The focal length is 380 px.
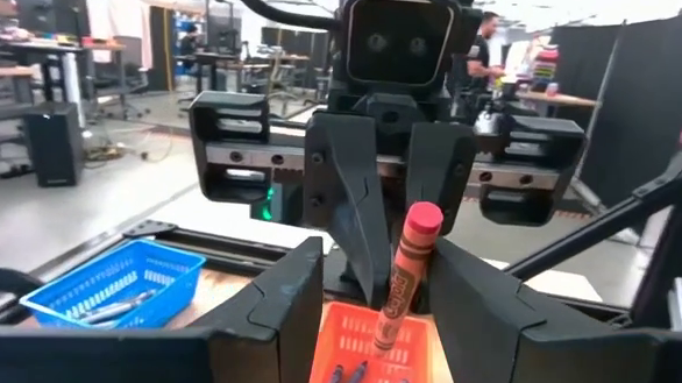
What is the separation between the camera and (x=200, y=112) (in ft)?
0.567

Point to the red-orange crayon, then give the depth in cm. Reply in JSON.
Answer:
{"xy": [403, 283], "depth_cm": 10.8}

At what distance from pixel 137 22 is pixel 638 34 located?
5425 millimetres

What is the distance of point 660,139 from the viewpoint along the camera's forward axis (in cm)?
280.8

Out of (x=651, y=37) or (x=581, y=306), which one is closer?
(x=581, y=306)

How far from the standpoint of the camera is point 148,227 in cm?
61.4

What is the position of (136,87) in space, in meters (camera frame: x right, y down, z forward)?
(-2.649, -1.344, 4.879)

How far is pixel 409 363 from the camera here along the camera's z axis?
15.99 inches

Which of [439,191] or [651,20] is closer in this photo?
[439,191]

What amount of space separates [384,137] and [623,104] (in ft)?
13.371

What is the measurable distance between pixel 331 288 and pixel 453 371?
16.95 inches

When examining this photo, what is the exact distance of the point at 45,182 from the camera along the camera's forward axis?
114.33 inches

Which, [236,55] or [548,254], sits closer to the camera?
[548,254]

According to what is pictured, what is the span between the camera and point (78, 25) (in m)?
3.723

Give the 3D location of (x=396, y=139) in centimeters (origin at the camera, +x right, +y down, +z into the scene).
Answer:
(2.6, -2.4, 17.5)

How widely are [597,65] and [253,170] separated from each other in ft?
14.751

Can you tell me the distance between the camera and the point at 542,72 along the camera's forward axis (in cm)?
363.3

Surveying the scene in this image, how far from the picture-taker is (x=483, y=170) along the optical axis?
0.182 meters
